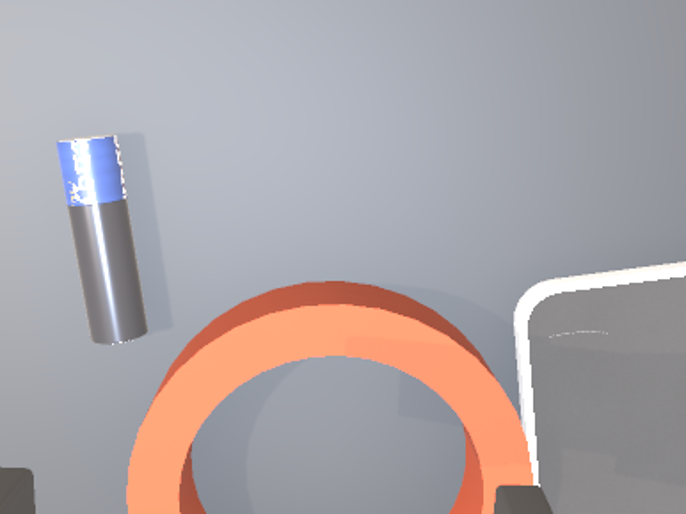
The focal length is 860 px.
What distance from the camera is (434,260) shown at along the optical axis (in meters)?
0.226

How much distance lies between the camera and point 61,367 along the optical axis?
227 millimetres

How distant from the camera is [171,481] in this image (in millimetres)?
210

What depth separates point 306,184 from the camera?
0.723 feet

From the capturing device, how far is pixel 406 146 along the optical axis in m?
0.219

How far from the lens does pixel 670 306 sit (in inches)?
8.76

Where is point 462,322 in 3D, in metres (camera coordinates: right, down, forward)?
(0.032, 0.018, 0.230)

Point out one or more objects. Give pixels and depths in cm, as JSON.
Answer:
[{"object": "battery", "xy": [102, 237], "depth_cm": 20.7}]

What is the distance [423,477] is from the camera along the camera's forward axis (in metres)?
0.238

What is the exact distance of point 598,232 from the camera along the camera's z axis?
22.6 cm
